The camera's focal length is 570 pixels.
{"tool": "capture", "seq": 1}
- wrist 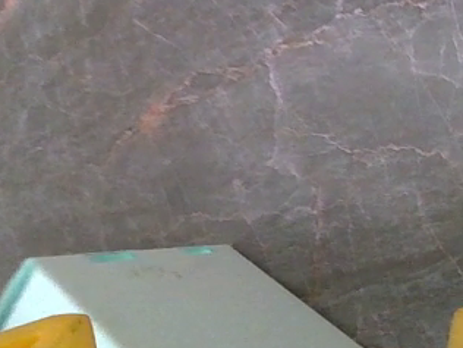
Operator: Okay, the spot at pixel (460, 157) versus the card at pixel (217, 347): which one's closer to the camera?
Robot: Comparing the spot at pixel (460, 157) and the card at pixel (217, 347), the smaller distance from the camera belongs to the card at pixel (217, 347).
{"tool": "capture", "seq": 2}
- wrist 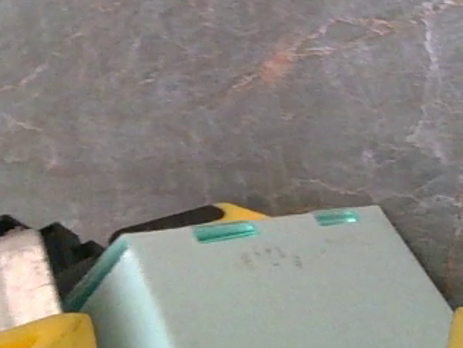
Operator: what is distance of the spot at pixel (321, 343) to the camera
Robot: The spot at pixel (321, 343) is at a depth of 12.7 cm.
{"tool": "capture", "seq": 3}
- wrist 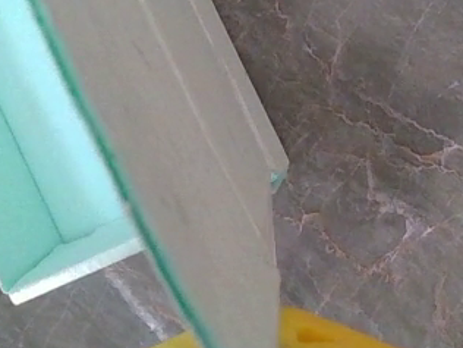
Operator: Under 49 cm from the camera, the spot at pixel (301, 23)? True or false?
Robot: True.
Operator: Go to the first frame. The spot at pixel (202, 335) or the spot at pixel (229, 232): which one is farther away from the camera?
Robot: Ranking the spot at pixel (202, 335) and the spot at pixel (229, 232) by depth, the farther comes out as the spot at pixel (229, 232).
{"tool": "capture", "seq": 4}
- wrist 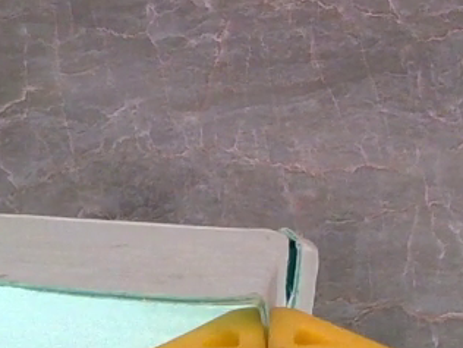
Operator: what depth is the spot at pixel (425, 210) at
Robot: The range from the camera to the spot at pixel (425, 210) is 21.5 cm.
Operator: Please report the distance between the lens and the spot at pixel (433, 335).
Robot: In camera coordinates, the spot at pixel (433, 335) has a depth of 21.0 cm.
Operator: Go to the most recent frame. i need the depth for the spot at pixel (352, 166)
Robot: The picture puts the spot at pixel (352, 166) at a depth of 22.2 cm.
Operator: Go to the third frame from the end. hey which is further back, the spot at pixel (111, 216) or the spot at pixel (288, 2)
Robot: Measured from the camera, the farther of the spot at pixel (111, 216) and the spot at pixel (288, 2) is the spot at pixel (111, 216).
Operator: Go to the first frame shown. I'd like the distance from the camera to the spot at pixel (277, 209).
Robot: The camera's distance to the spot at pixel (277, 209) comes out to 22.0 cm.
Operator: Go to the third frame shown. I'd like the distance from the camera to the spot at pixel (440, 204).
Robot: In camera coordinates, the spot at pixel (440, 204) has a depth of 20.9 cm.
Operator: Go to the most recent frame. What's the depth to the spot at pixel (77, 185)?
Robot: Relative to the camera, the spot at pixel (77, 185) sits at a depth of 24.0 cm.
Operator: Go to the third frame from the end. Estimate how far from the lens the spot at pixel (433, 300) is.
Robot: The estimated depth of the spot at pixel (433, 300) from the camera is 16.3 cm.
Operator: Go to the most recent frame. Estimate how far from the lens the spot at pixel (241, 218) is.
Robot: The distance from the camera to the spot at pixel (241, 218) is 22.7 cm.
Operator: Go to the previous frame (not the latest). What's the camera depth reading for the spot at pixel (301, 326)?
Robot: Along the camera's viewing axis, the spot at pixel (301, 326) is 8.6 cm out.
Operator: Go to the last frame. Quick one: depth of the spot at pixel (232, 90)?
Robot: As far as I can tell, the spot at pixel (232, 90) is 23.4 cm from the camera.
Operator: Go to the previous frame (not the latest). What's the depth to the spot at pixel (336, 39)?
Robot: The spot at pixel (336, 39) has a depth from the camera of 20.7 cm.
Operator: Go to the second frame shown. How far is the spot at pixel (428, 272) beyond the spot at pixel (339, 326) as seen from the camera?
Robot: From the camera, the spot at pixel (428, 272) is more distant than the spot at pixel (339, 326) by 5.2 cm.
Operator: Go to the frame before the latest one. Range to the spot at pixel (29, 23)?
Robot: The camera sees the spot at pixel (29, 23) at a depth of 22.6 cm.
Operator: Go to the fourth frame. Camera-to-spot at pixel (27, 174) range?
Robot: The spot at pixel (27, 174) is at a depth of 24.5 cm.
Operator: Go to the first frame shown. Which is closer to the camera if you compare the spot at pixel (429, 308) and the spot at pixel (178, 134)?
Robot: Looking at the spot at pixel (429, 308) and the spot at pixel (178, 134), what sits nearer the lens is the spot at pixel (429, 308).
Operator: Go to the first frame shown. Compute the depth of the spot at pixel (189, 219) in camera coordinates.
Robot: The distance from the camera to the spot at pixel (189, 219) is 24.2 cm.
